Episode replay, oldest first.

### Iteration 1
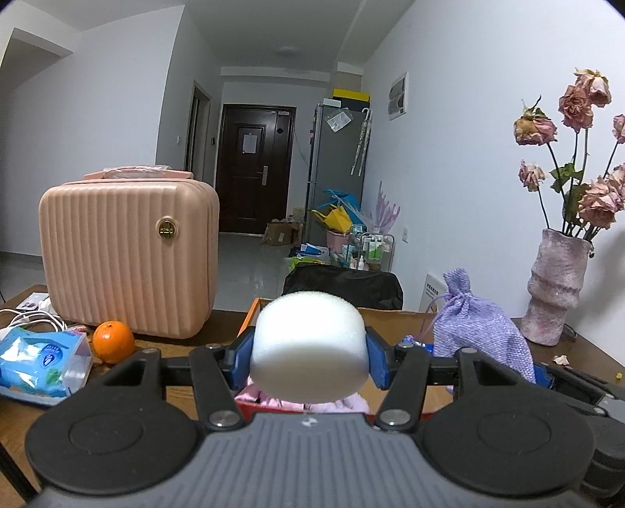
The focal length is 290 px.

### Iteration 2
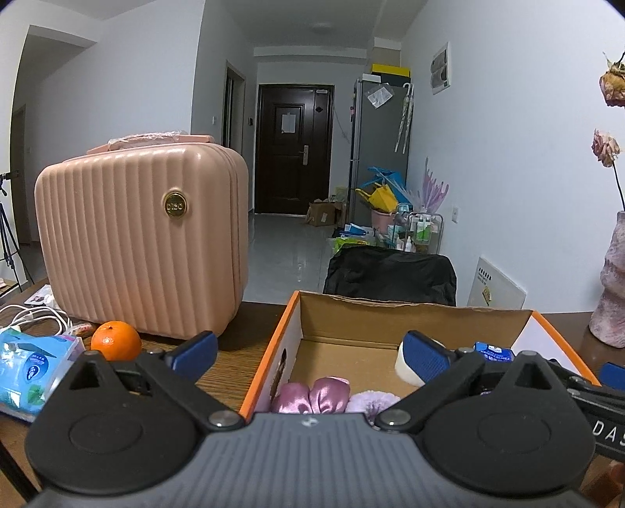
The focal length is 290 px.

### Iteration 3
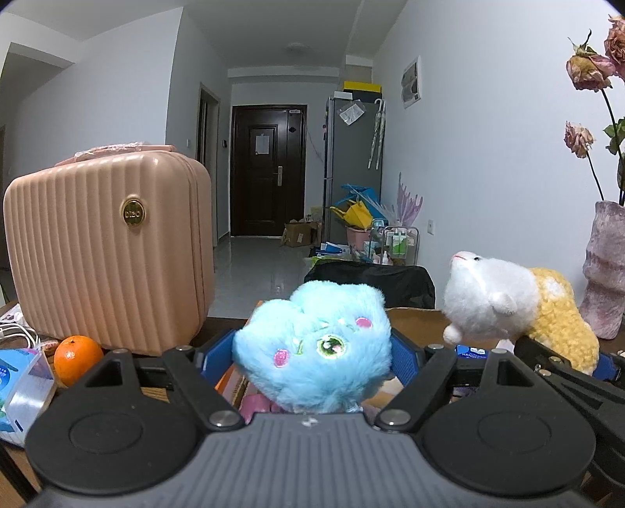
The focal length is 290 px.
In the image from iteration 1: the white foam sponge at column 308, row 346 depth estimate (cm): 12
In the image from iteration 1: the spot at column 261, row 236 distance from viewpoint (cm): 464
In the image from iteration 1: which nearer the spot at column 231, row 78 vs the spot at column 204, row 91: spot at column 204, row 91
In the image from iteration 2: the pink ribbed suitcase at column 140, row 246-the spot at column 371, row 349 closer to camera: pink ribbed suitcase at column 140, row 246
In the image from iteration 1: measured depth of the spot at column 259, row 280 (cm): 290
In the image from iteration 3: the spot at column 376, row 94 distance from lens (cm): 259
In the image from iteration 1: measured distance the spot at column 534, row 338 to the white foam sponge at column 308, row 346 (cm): 62
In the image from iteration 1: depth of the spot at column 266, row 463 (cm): 5
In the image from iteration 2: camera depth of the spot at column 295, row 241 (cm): 338
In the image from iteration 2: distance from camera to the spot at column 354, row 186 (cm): 277
